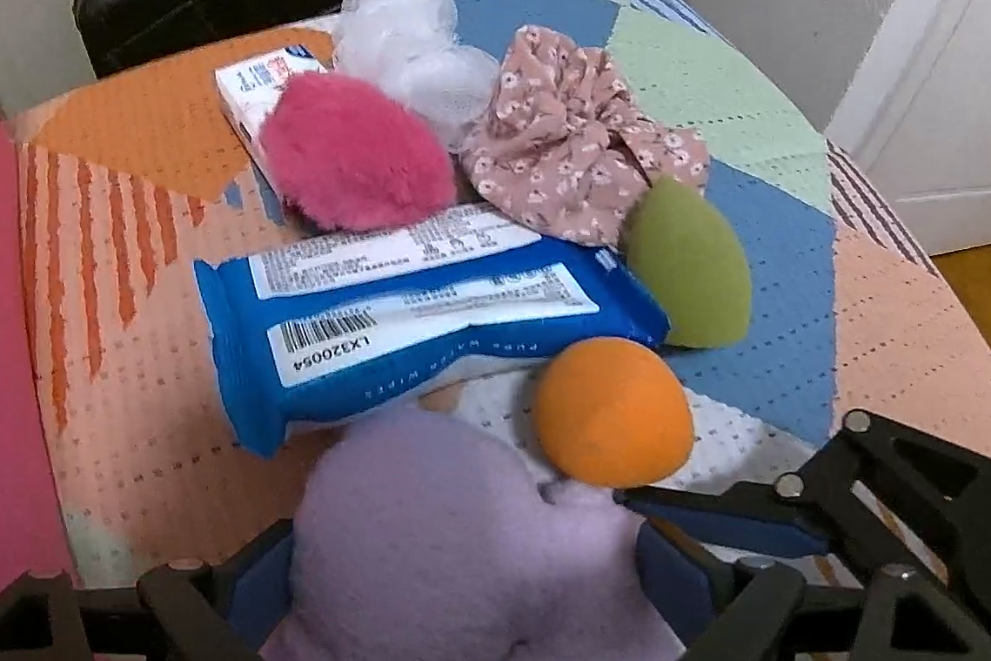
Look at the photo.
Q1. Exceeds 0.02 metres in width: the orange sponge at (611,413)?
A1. Yes

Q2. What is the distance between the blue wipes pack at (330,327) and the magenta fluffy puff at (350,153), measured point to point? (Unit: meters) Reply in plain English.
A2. The Euclidean distance from the blue wipes pack at (330,327) to the magenta fluffy puff at (350,153) measures 0.056 metres.

